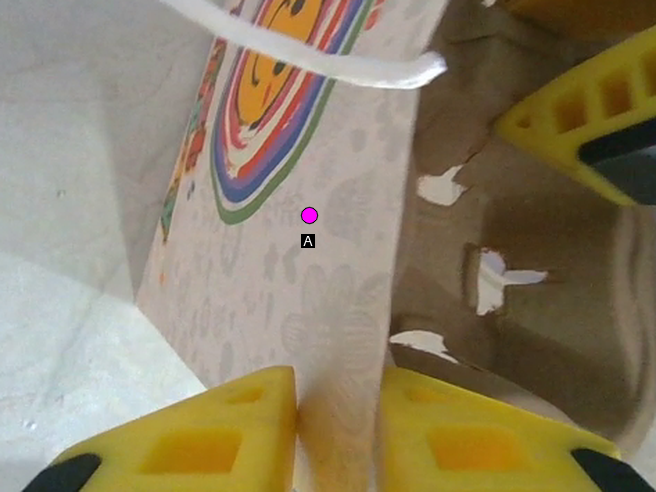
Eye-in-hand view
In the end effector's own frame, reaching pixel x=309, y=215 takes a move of zero centimetres to the left, two centimetres up and four centimetres forward.
